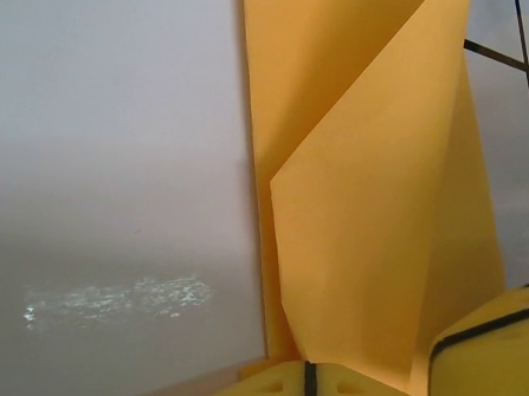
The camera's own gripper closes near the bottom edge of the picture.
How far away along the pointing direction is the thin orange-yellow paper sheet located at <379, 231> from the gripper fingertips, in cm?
Something like 3.4 cm.
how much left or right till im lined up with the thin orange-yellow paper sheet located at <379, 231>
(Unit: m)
I'd say 0.017 m to the right.
